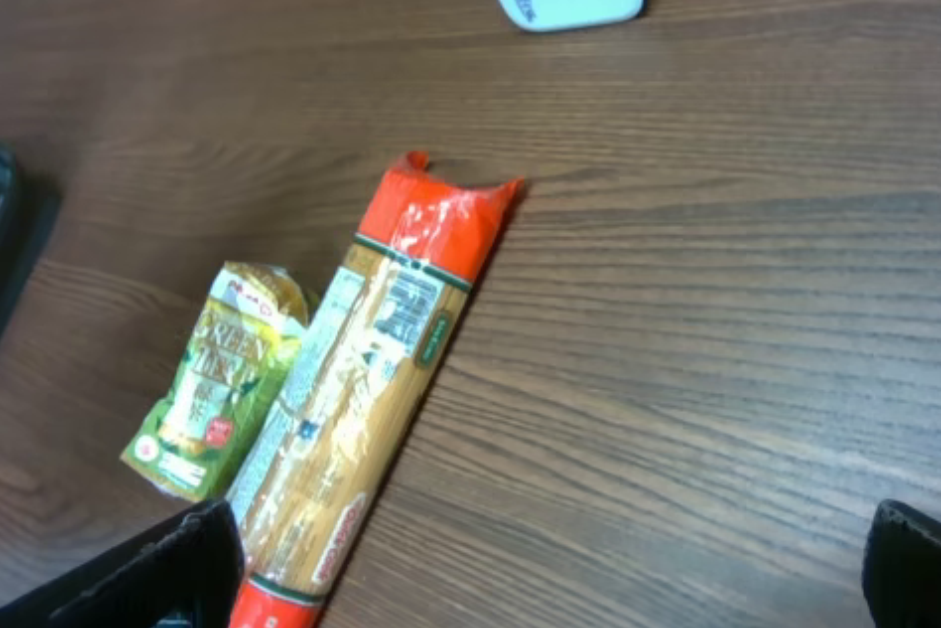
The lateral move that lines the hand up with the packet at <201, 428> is 0.195 metres left.
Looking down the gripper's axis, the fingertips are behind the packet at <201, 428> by 0.221 metres.
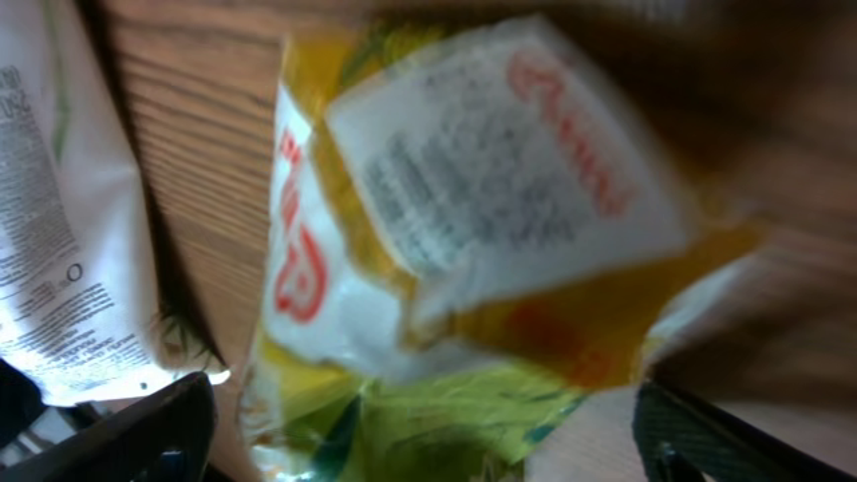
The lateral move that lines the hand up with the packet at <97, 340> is 0.114 metres left.
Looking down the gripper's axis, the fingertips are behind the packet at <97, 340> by 0.049 metres.
